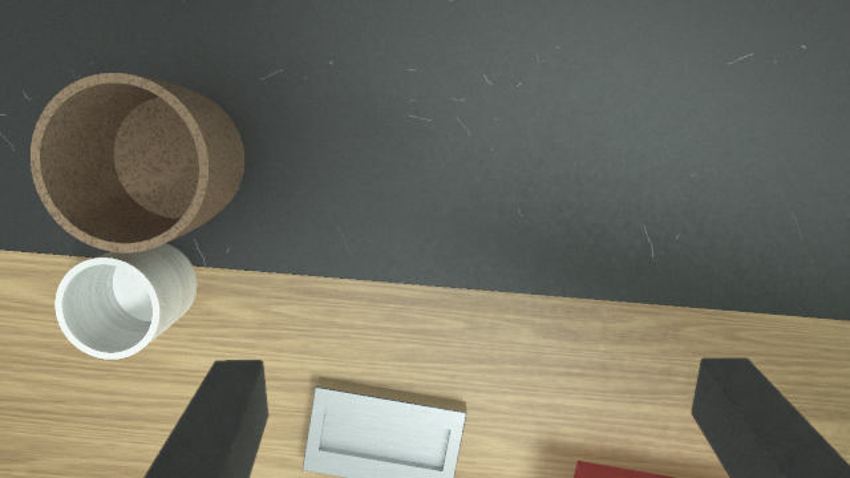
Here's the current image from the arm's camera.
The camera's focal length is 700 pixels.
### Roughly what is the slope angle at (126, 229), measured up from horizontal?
89°

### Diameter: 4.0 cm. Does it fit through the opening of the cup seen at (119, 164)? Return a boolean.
True

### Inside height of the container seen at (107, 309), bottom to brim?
4.1 cm

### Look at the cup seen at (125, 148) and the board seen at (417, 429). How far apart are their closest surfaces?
8.6 cm

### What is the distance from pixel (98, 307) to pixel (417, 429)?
14.8 cm

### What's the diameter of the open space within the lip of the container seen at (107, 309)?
3.5 cm

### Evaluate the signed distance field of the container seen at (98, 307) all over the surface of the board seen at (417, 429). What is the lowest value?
6.6 cm

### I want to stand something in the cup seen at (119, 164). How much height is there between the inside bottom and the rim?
5.3 cm

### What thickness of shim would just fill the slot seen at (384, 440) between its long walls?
2.0 cm

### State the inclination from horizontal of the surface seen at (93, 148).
87°

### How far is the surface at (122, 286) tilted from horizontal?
0°

